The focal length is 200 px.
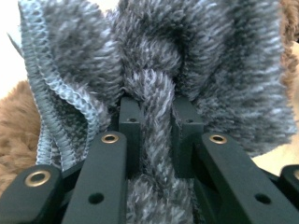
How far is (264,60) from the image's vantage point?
88mm

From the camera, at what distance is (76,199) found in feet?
0.163

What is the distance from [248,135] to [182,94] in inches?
1.47

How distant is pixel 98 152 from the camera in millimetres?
68

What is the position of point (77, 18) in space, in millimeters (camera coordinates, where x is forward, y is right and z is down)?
(83, -30, -39)

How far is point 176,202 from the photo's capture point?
0.088m

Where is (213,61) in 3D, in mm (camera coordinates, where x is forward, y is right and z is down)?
(94, 29, -23)

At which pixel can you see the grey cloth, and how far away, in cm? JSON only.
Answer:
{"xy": [151, 94], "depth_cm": 9.5}

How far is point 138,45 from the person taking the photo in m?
0.094

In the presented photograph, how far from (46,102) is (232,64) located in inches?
3.45

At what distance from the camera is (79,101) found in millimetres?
89

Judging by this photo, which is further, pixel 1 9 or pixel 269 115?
pixel 1 9

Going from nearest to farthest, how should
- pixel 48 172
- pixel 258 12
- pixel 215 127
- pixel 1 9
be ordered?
1. pixel 48 172
2. pixel 258 12
3. pixel 215 127
4. pixel 1 9

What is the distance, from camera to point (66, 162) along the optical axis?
101 mm

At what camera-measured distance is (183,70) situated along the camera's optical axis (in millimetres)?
100

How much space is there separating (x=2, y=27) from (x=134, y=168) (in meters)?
0.295

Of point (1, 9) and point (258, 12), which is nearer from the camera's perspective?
point (258, 12)
